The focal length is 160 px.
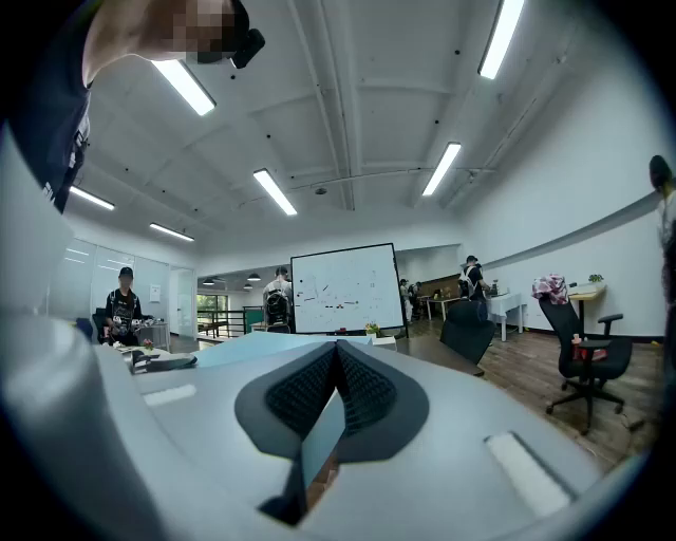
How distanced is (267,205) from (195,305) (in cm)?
416.7

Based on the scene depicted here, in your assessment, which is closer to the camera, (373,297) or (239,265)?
(373,297)

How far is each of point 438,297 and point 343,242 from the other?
3698mm

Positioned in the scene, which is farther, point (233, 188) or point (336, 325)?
point (233, 188)

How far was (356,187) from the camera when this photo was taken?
329.8cm

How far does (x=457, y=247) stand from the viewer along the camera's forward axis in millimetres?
3810

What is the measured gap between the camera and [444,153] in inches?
67.61

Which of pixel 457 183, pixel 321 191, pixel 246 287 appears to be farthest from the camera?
pixel 246 287

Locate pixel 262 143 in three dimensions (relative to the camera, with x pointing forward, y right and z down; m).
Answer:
(2.193, -1.275, -2.045)

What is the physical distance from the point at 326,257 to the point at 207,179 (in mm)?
3364

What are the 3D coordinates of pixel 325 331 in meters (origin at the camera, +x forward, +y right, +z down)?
(1.672, -0.129, 0.741)

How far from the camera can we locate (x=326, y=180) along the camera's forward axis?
10.466 feet

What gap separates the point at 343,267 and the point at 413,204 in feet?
10.38

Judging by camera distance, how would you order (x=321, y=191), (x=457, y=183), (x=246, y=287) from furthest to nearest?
(x=246, y=287) > (x=457, y=183) > (x=321, y=191)

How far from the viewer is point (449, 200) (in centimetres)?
339.9

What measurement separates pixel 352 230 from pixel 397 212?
129.3 centimetres

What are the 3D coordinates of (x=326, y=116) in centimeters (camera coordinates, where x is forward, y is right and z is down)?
(169.9, -14.4, -197.2)

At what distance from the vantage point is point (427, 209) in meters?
3.83

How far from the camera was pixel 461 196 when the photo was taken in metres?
3.15

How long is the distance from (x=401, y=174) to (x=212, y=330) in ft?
25.07

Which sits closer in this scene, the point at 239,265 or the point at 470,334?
the point at 470,334

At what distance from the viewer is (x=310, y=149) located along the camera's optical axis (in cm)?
244.6

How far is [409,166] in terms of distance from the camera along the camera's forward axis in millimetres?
2766
